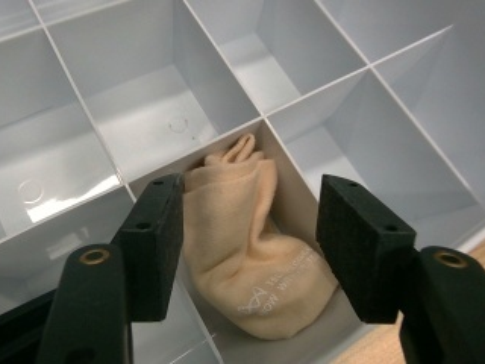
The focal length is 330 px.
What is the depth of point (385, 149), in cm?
16.7
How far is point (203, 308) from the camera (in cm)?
15.3
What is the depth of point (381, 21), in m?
0.201
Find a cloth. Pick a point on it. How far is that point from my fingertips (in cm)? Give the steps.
Where the fingertips would meet: pixel (248, 204), depth ~ 11.4 cm
Cloth: pixel (262, 276), depth ~ 12.6 cm
Forward = object depth - fingertip depth = 12.6 - 11.4 = 1.2 cm
Right of the fingertips ~ 0.7 cm
Down from the fingertips ~ 2.9 cm
Distance = sqrt(forward**2 + right**2 + down**2) = sqrt(1.2**2 + 0.7**2 + 2.9**2) = 3.2 cm
